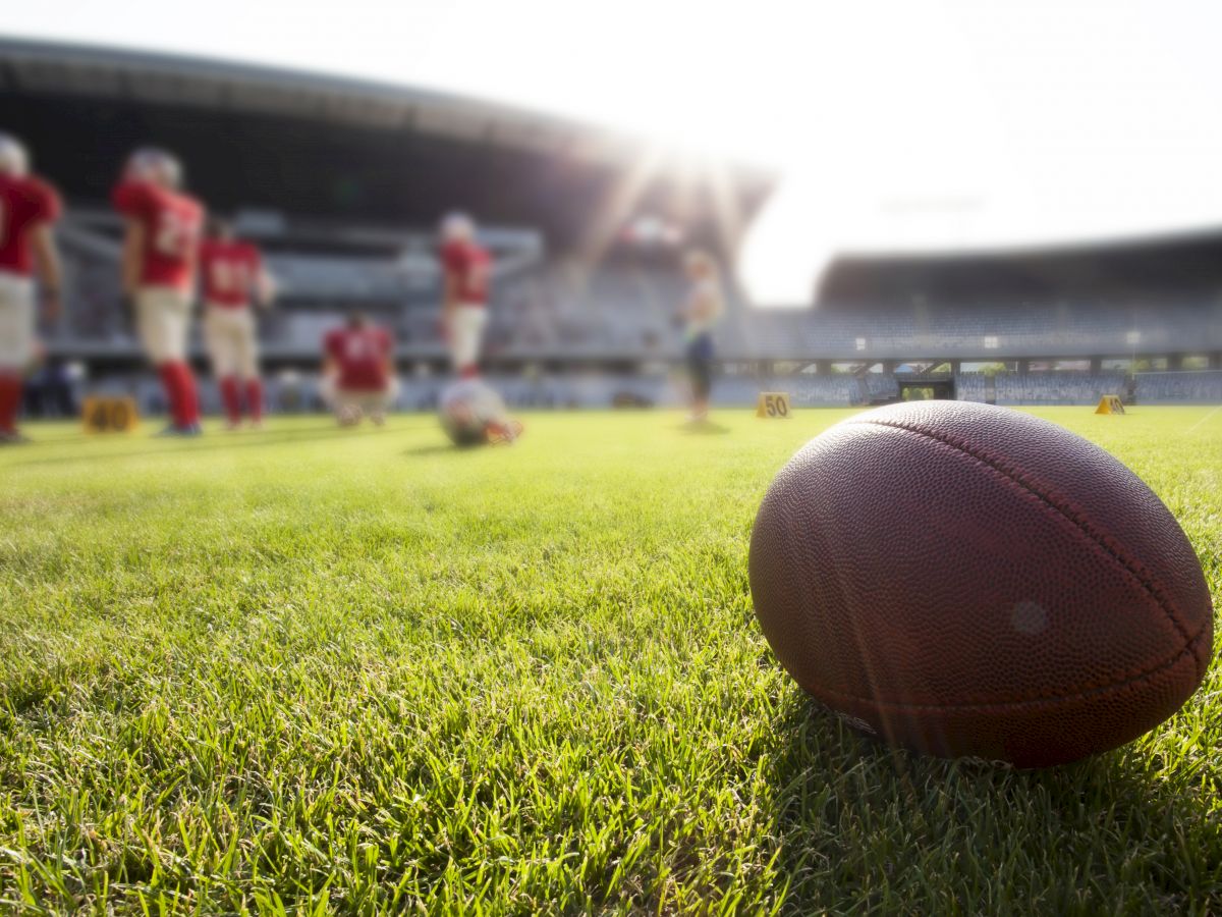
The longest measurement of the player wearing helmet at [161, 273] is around 5.4 ft.
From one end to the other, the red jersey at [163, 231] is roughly 2.2 ft.
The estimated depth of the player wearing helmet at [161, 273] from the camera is 14.2 ft.
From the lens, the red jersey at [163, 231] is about 14.2 ft away.
